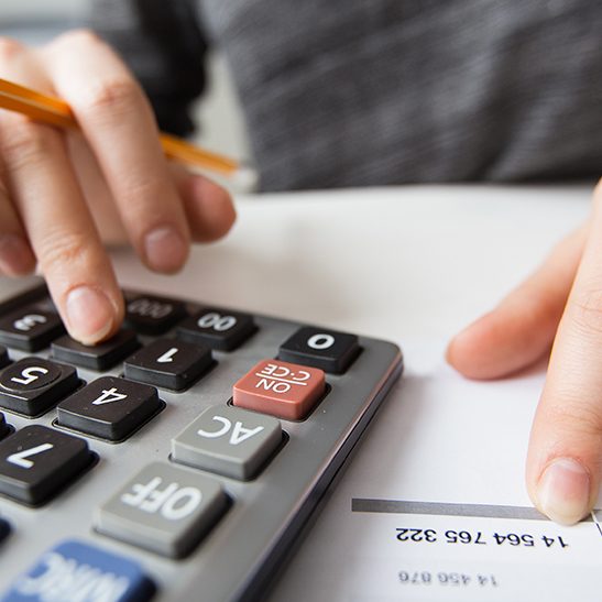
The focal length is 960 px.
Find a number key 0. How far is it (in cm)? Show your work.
Pixel: (320, 349)
Opposite edges: (281, 347), (359, 351)
Apparent span = sqrt((359 - 281)**2 + (351 - 347)**2) = 78 px
Actual span ~ 1.7 cm
Depth = focal length * actual span / apparent span = 960 * 1.7 / 78 = 20.9 cm
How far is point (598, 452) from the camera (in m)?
0.178
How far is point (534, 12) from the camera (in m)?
0.301
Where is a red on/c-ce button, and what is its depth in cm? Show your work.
Pixel: (280, 389)
Opposite edges: (233, 391), (325, 387)
Apparent span = sqrt((325 - 233)**2 + (391 - 387)**2) = 92 px
Actual span ~ 1.8 cm
Depth = focal length * actual span / apparent span = 960 * 1.8 / 92 = 18.8 cm
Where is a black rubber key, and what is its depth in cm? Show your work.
Pixel: (109, 407)
Opposite edges: (58, 415), (160, 401)
Apparent span = sqrt((160 - 58)**2 + (415 - 401)**2) = 103 px
Actual span ~ 2.0 cm
Depth = focal length * actual span / apparent span = 960 * 2.0 / 103 = 18.6 cm
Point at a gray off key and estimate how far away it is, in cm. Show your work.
Pixel: (163, 510)
Opposite edges: (95, 521), (226, 499)
Apparent span = sqrt((226 - 95)**2 + (521 - 499)**2) = 133 px
Actual span ~ 2.2 cm
Depth = focal length * actual span / apparent span = 960 * 2.2 / 133 = 15.9 cm
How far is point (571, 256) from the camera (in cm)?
23.7
